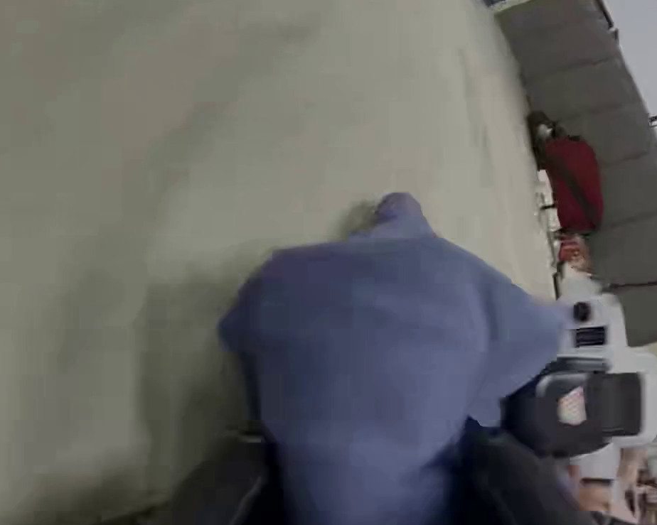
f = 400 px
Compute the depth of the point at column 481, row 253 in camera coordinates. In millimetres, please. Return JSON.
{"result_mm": 265}
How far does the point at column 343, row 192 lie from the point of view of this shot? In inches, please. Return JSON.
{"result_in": 5.5}
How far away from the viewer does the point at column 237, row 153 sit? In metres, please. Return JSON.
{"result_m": 0.102}
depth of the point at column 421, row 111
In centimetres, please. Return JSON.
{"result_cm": 22.8}
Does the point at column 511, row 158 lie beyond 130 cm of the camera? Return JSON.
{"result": false}
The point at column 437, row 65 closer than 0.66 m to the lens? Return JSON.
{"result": true}
